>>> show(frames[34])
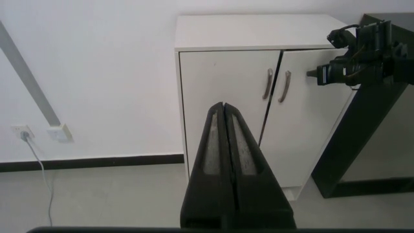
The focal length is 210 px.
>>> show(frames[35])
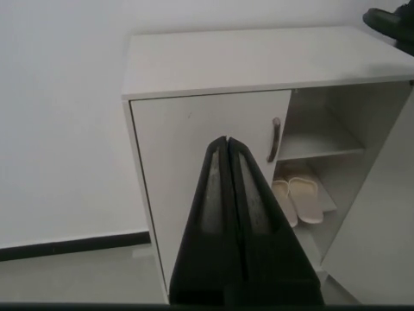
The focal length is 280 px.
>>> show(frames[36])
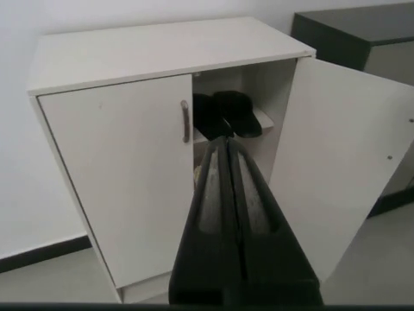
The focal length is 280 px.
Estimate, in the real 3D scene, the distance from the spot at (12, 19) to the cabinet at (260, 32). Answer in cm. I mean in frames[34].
Estimated: 75 cm.
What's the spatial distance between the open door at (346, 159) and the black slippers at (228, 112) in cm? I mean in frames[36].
Around 30 cm, point to point.
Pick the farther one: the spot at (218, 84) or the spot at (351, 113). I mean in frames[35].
That would be the spot at (351, 113).
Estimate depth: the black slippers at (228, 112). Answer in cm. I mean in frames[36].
Roughly 74 cm from the viewpoint.
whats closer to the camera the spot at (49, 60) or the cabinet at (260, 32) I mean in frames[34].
the cabinet at (260, 32)
